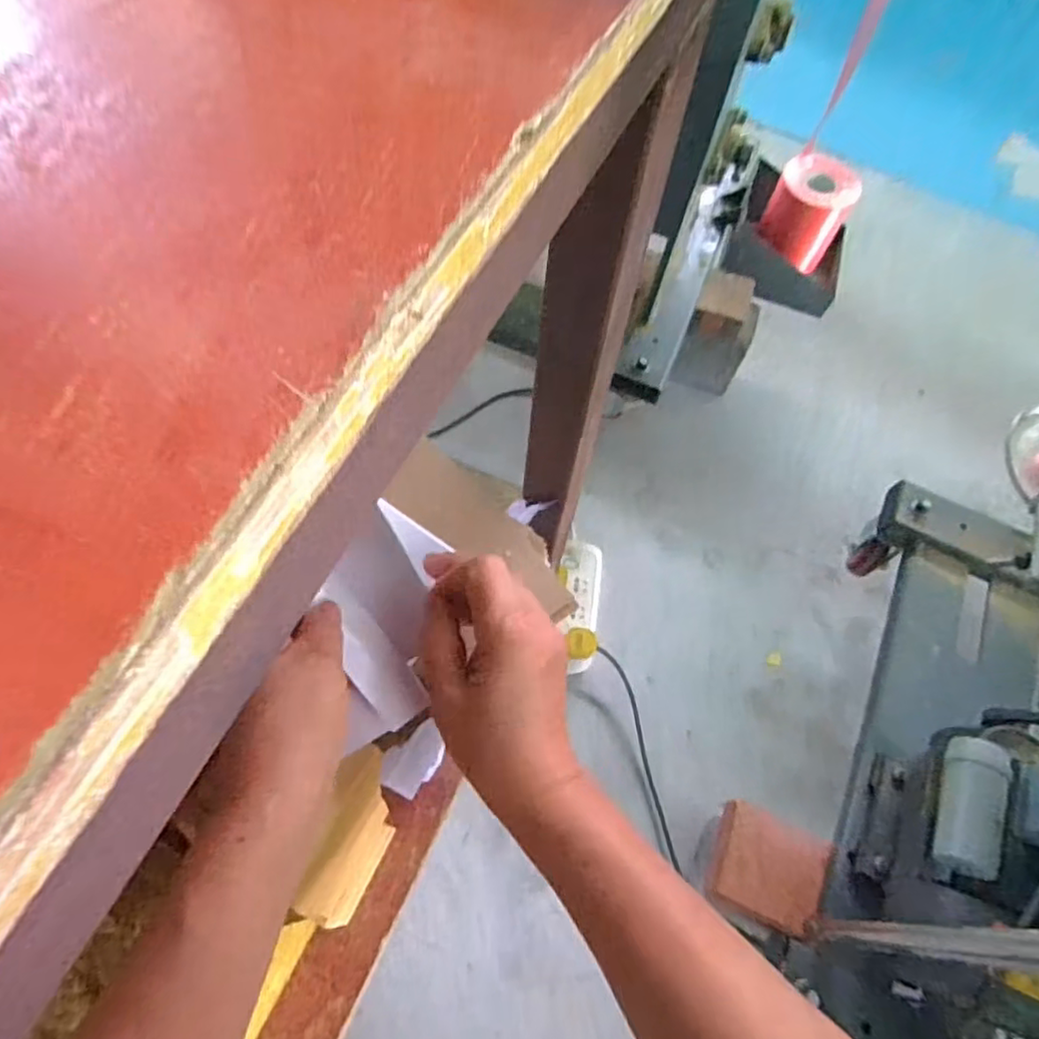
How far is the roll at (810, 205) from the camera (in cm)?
106.0
